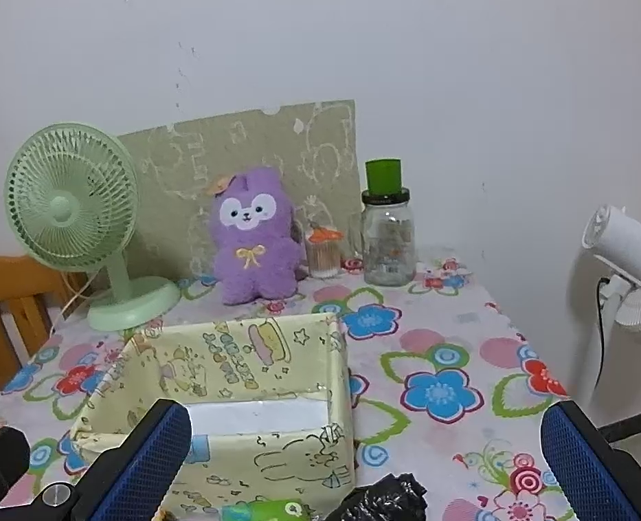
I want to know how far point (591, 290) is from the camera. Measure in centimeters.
Point (591, 290) sits 79.5 cm from the camera.

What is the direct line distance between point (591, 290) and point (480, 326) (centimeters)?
Going straight from point (591, 290) to point (480, 326) covers 50.3 cm.

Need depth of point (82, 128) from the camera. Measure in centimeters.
The camera is separated from point (82, 128) by 47.5 cm.

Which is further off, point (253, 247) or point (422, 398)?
Of point (253, 247) and point (422, 398), the one with the larger depth is point (253, 247).

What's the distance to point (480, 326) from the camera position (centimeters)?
Point (480, 326) has a depth from the camera of 48.8 cm.

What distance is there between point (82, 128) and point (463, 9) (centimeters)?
As the crow flies, point (82, 128) to point (463, 9) is 62.5 cm.

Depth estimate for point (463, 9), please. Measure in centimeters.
The picture puts point (463, 9) at a depth of 61.0 cm.

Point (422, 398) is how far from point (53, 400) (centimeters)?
Straight-line distance, point (53, 400) to point (422, 398): 44.5 cm.

